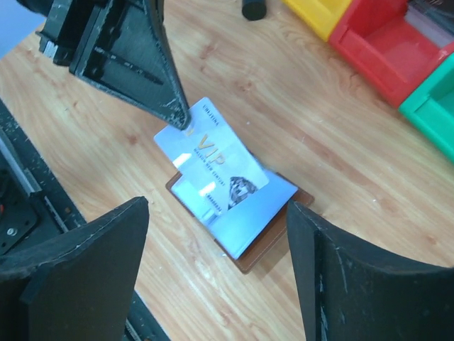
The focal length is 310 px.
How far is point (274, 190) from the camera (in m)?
0.318
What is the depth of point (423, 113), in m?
0.304
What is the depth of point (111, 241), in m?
0.105
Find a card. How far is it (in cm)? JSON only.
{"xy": [205, 149], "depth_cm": 23.7}
